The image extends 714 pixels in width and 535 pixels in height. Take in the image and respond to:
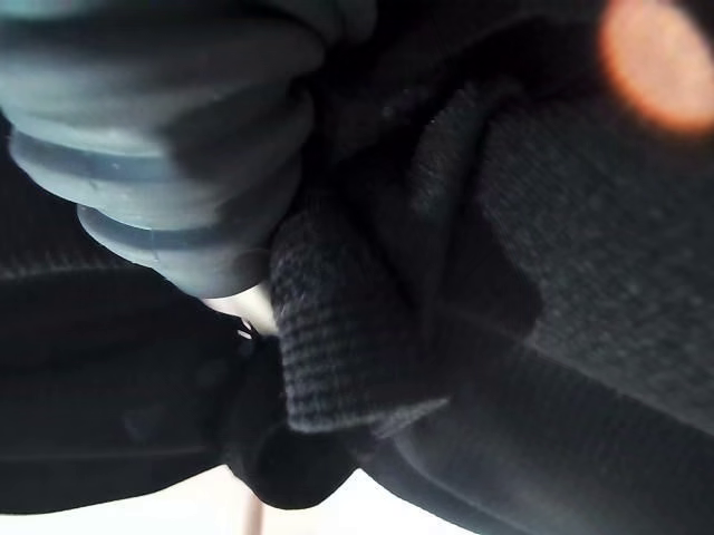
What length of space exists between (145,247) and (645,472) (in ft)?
0.359

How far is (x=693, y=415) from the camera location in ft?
0.203

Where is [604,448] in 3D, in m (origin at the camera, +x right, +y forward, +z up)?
(0.057, 0.076, -0.036)

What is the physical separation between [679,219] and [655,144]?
19mm

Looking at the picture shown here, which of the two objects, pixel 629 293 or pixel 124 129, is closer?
pixel 124 129

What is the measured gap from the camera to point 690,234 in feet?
0.257

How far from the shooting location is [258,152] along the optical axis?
6.4cm

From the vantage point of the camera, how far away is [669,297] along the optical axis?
0.077 metres

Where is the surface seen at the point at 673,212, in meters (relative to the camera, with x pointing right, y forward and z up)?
(0.077, 0.081, 0.016)

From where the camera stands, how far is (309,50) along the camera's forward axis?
6.1 centimetres

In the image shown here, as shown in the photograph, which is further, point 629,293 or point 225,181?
point 629,293

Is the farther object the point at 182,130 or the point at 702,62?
the point at 702,62

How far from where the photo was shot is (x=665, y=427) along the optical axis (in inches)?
2.64

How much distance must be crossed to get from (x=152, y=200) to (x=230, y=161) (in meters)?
0.016

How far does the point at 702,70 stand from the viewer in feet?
0.258

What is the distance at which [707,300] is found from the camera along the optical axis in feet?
0.250

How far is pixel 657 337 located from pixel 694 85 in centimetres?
6.4

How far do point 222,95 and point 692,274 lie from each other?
10.4cm

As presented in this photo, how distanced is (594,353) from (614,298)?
0.062 ft

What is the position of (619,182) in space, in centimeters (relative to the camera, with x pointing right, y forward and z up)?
(6.9, 8.7, 2.5)

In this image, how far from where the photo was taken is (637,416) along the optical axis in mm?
70
